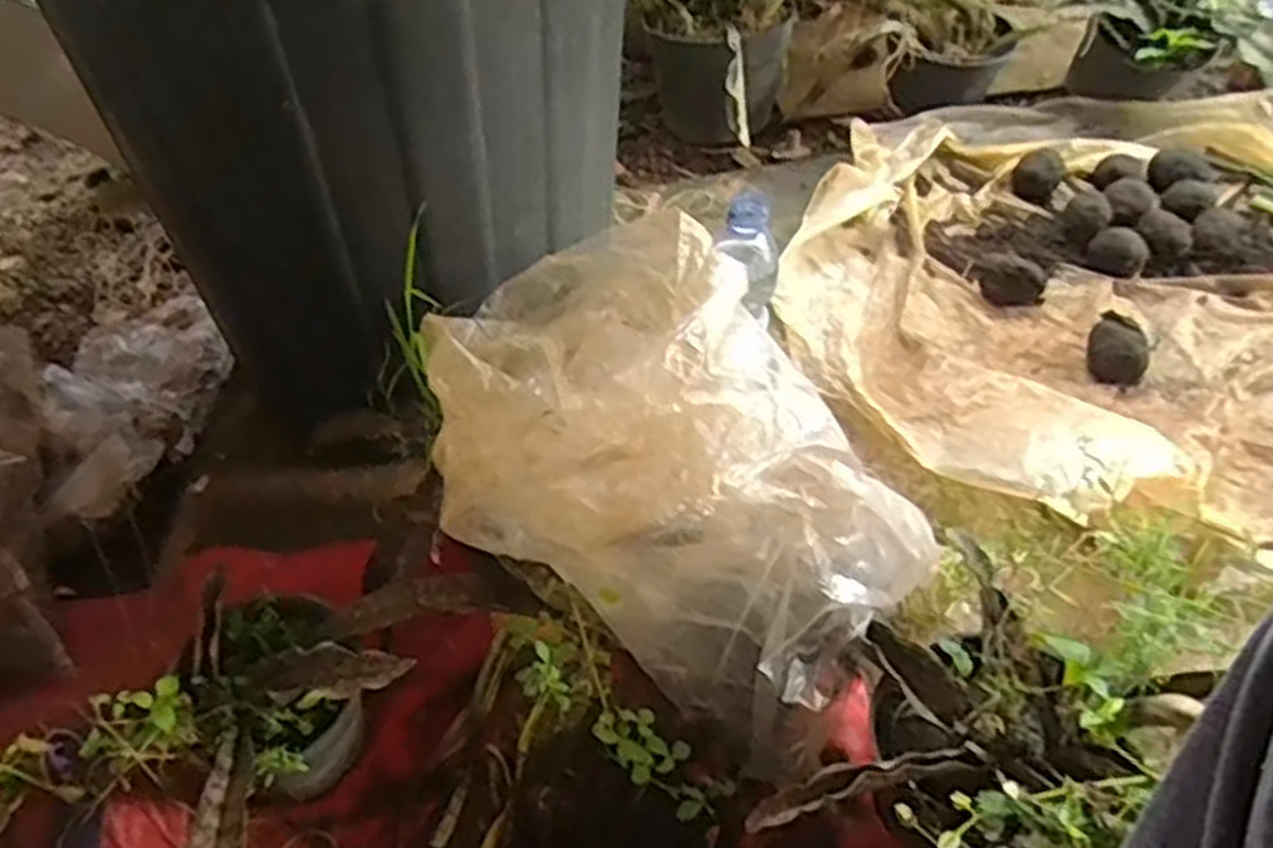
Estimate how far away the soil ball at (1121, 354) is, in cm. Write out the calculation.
Edge pixels: (1114, 313), (1114, 387)
Actual size ~ 6.9 cm
Size in the image = 387 - 313 = 74 px
Focal length ~ 940 px
Distance from the camera = focal length * actual size / size in the image = 940 * 6.9 / 74 = 87.6 cm
